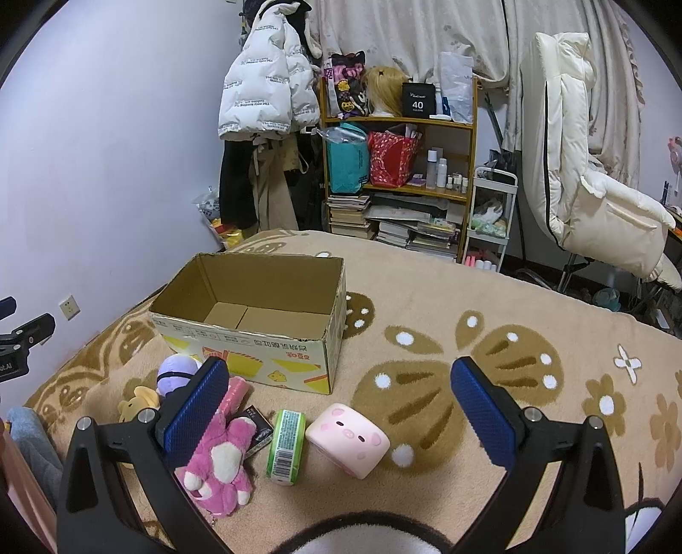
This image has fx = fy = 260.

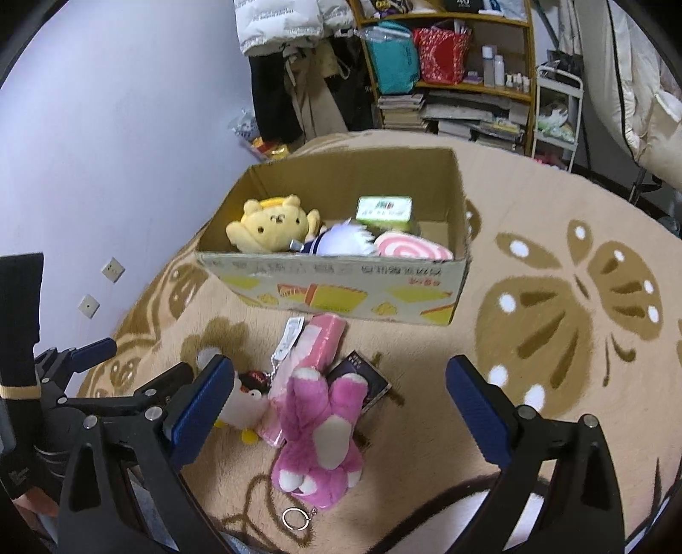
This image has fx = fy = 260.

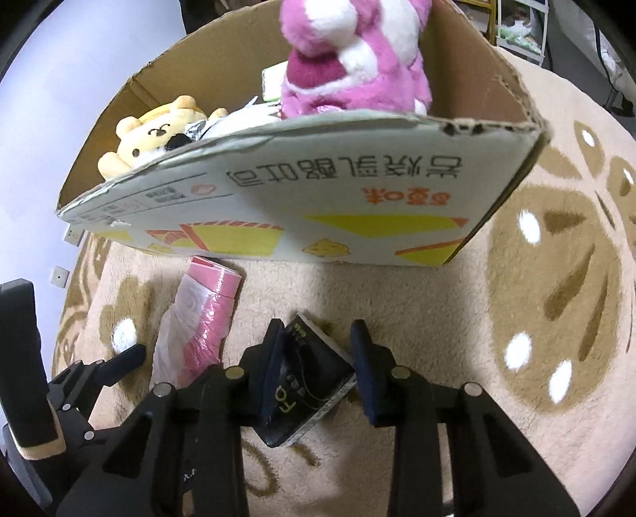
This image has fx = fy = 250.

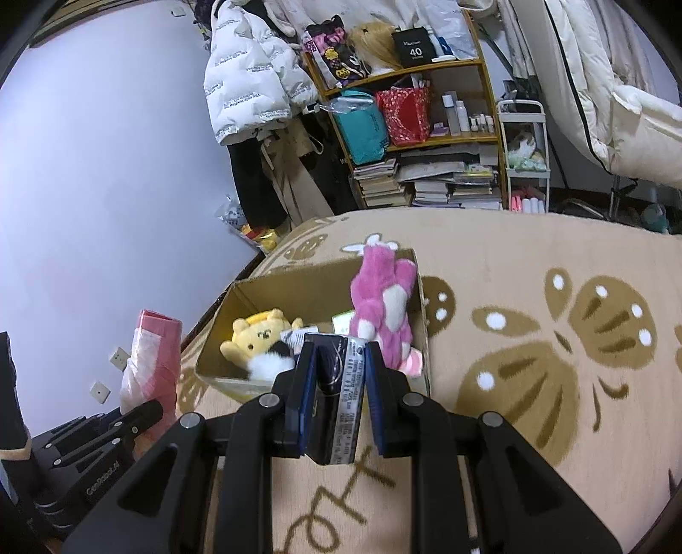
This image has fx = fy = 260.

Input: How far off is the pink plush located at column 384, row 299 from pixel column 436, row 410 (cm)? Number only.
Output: 16.0
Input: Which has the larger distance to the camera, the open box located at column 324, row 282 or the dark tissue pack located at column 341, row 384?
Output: open box
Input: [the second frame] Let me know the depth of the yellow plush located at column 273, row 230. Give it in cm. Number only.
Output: 28.1
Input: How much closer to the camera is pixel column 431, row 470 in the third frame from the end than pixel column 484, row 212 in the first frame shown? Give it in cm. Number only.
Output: 84.6
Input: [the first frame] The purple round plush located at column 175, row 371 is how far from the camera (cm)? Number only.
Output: 27.4
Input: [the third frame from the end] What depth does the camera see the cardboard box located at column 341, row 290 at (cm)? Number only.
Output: 22.3
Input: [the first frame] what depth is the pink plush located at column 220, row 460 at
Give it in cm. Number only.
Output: 18.6
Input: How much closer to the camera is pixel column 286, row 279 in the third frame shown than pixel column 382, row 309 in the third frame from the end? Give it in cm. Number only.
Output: 9.0
